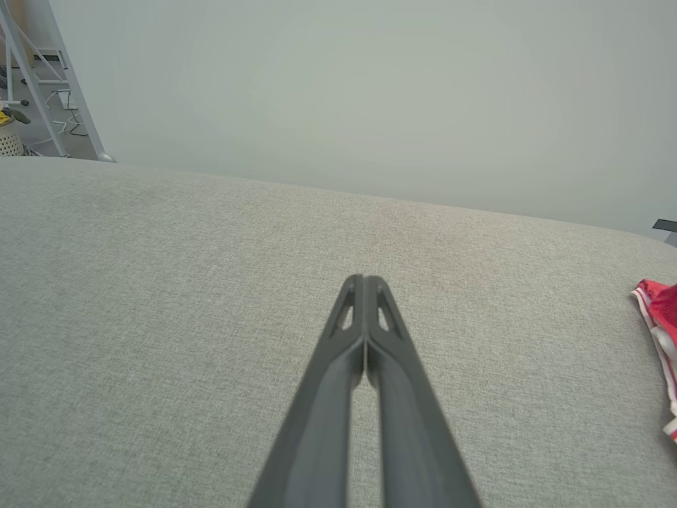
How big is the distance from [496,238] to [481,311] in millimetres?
131

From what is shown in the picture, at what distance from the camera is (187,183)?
1.522 ft

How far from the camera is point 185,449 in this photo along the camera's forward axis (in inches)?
8.02

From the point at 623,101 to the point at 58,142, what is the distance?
1791 mm

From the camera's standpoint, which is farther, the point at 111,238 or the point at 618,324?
the point at 111,238

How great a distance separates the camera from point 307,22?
53.7 centimetres

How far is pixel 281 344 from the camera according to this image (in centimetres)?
25.7

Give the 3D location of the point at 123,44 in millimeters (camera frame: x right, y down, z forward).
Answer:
(-398, -388, 636)

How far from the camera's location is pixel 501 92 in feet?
1.72

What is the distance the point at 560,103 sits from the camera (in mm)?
514

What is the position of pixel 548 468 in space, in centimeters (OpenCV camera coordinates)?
(12.5, 12.8, 19.8)

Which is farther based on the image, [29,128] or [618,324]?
[29,128]

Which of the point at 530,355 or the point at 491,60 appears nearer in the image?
the point at 530,355

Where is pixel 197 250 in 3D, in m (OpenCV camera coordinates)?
(-0.136, -0.004, 0.337)

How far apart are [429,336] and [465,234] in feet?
0.55

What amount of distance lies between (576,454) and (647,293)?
19.7 cm

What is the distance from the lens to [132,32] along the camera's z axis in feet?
2.02

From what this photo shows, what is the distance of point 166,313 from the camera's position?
10.88 inches

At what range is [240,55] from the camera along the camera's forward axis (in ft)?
1.95

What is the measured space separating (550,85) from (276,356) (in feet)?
1.81

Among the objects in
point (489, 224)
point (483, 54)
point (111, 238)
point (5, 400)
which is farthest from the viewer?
point (483, 54)

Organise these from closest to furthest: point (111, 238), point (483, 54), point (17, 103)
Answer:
point (111, 238) < point (483, 54) < point (17, 103)

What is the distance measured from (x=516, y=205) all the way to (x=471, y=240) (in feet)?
1.06
